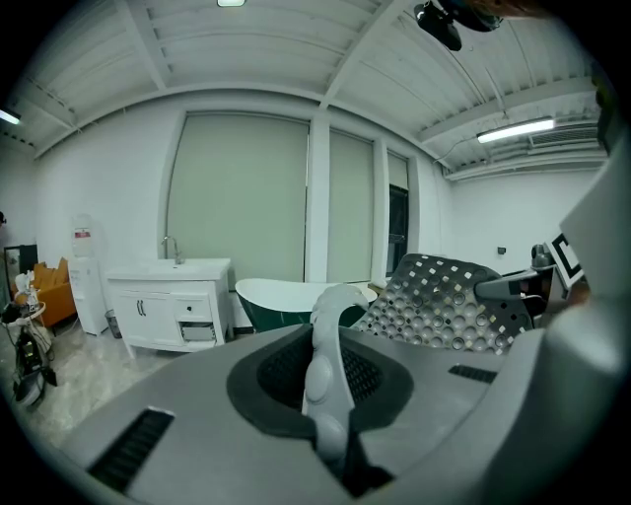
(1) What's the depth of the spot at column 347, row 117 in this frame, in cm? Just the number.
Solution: 155.8
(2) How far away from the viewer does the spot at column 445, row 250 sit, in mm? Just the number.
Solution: 2527
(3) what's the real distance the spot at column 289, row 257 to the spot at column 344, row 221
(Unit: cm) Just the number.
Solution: 82.7
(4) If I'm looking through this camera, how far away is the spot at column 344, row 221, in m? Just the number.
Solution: 1.851
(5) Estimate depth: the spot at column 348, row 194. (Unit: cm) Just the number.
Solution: 183.9
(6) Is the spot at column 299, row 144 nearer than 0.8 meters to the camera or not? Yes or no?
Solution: no
